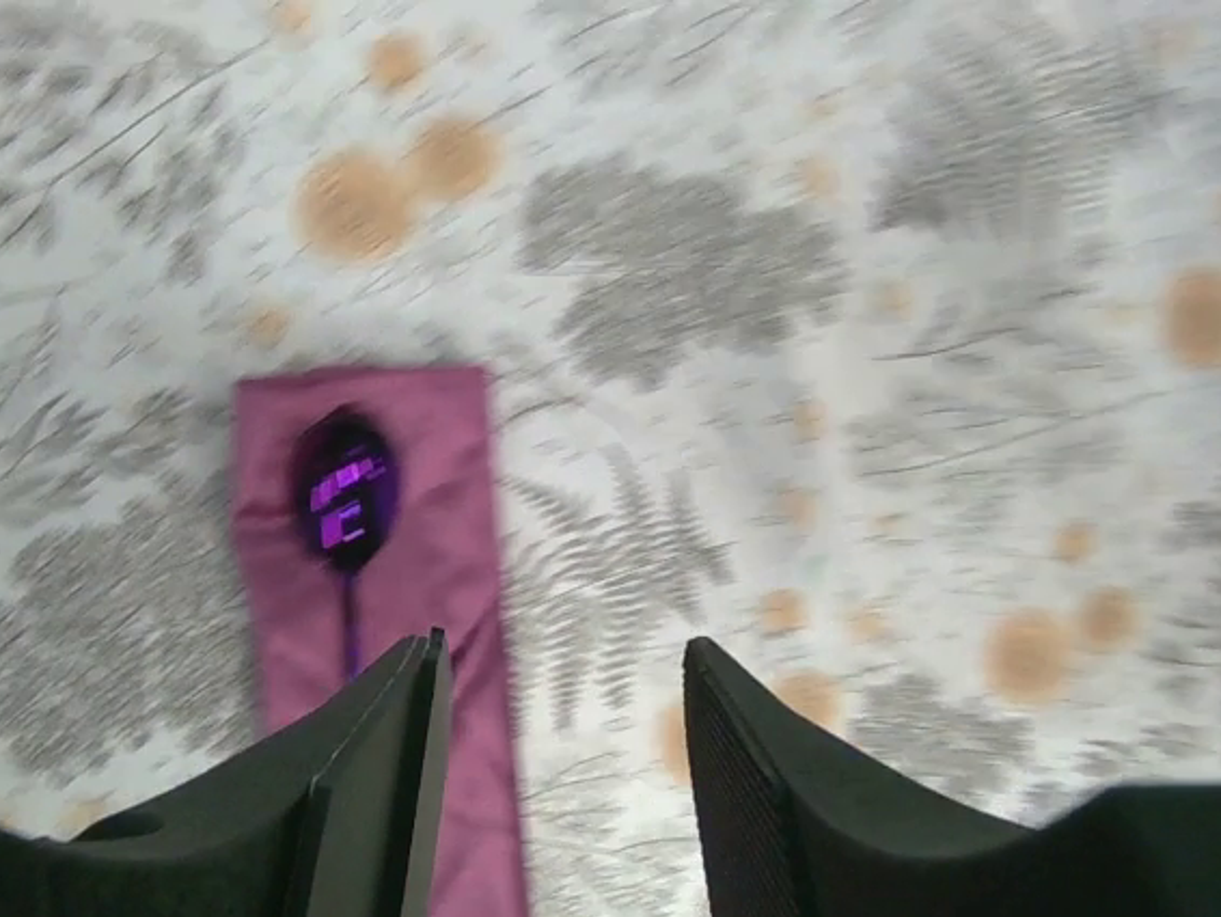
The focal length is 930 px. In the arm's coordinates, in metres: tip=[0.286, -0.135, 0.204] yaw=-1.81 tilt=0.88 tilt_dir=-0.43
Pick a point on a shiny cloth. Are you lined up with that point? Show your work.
Shiny cloth: at (426, 583)
Where the gripper would land, going straight down: (453, 572)
Error right in the picture ≈ -0.009 m
Error up in the picture ≈ -0.003 m
Picture right, in the arm's axes = (cos(yaw), sin(yaw)) = (cos(-1.81), sin(-1.81)) = (-0.237, -0.972)
Picture up, in the arm's axes = (-sin(yaw), cos(yaw)) = (0.972, -0.237)
Move = error right · picture right + error up · picture up = -0.009 · (-0.237, -0.972) + (-0.003) · (0.972, -0.237) = (-0.001, 0.009) m
New position = tip + move = (0.286, -0.135) + (-0.001, 0.009) = (0.285, -0.126) m
Length of the move = √((-0.001)² + 0.009²) = 0.009 m
Lined up (within 0.02 m)? 0.009 < 0.02, so yes
